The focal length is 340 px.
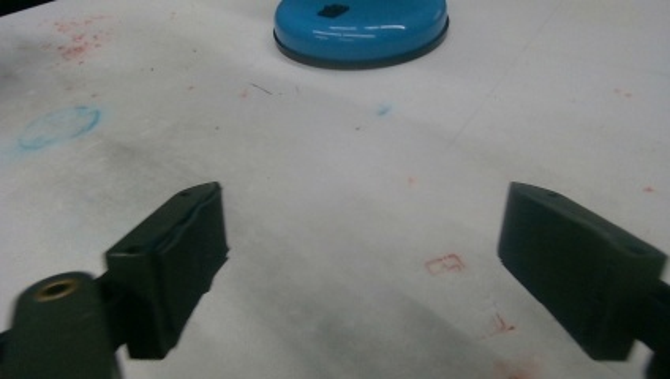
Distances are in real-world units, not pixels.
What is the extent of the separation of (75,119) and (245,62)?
0.123m

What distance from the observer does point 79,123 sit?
0.735 feet

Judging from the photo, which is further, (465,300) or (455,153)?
(455,153)

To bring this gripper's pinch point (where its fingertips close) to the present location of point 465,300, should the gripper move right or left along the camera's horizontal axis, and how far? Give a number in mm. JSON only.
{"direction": "right", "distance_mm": 38}

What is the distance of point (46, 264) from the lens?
0.486ft

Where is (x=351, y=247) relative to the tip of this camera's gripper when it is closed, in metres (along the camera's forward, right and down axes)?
(0.030, -0.002, 0.017)

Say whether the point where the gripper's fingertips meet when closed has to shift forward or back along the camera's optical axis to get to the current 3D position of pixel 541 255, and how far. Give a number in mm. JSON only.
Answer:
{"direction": "back", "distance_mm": 32}

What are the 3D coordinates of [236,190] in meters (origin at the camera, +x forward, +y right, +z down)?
(0.171, -0.049, 0.001)

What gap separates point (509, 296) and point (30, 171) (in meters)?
0.250

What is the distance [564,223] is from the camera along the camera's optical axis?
74 millimetres

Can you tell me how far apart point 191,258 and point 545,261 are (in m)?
0.080

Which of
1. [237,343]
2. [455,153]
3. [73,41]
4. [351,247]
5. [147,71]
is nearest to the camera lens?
[237,343]

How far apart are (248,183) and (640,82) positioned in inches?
9.38

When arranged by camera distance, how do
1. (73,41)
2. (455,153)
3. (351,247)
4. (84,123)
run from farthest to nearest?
(73,41)
(84,123)
(455,153)
(351,247)

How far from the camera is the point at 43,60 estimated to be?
297 millimetres

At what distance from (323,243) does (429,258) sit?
0.142 feet

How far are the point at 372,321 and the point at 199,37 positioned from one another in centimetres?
29.5

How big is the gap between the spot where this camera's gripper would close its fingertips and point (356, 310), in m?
0.039

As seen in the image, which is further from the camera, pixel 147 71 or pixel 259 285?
pixel 147 71

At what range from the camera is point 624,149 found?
0.169m

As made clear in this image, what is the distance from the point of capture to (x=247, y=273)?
138 millimetres

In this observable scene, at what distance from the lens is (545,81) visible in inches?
8.48

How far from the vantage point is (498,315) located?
0.118m

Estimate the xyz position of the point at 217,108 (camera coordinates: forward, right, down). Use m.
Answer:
(0.224, -0.076, -0.053)

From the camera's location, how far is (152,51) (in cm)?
29.4

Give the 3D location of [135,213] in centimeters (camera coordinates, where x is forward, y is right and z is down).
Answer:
(16.5, -9.6, 1.2)
